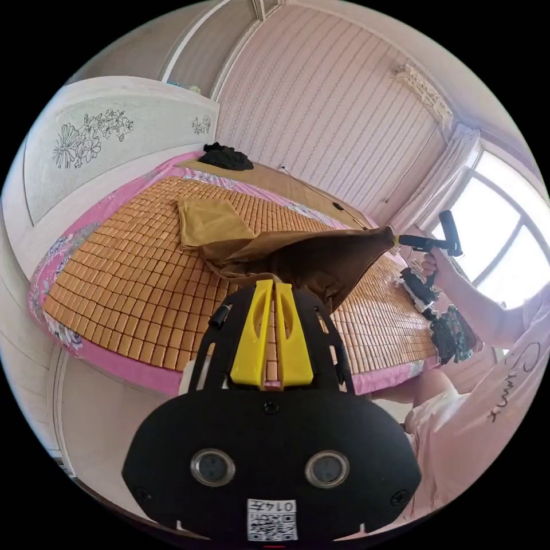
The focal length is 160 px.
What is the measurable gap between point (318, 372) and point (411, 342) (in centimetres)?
86.0

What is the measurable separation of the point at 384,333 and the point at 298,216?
2.498 feet

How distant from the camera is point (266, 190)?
1011mm

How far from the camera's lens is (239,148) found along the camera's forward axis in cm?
148.5

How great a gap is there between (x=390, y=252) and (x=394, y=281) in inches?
24.47

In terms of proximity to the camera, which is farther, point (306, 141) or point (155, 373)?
point (306, 141)

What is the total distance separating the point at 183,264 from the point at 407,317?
1.06 m

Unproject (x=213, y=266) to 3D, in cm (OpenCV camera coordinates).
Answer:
(-16.9, -3.7, 41.1)

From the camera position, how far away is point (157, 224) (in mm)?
437

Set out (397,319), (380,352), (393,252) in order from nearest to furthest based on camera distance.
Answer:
(380,352)
(397,319)
(393,252)

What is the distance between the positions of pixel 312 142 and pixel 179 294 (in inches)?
82.01

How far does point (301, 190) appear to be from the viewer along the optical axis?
1388 millimetres

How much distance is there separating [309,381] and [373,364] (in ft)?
1.72

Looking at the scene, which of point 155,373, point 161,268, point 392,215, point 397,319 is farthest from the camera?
point 392,215

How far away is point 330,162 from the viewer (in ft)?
5.32

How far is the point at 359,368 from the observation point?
0.40 metres

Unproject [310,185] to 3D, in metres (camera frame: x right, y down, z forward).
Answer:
(0.399, -1.152, 1.733)

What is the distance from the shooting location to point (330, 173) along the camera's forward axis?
67.95 inches

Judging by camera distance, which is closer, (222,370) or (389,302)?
(222,370)

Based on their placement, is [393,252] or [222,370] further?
[393,252]

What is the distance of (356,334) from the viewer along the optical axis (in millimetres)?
479

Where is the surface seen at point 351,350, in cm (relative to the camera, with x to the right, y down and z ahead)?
(22.3, 21.0, 42.8)

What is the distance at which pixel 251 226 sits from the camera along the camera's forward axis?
0.63 metres
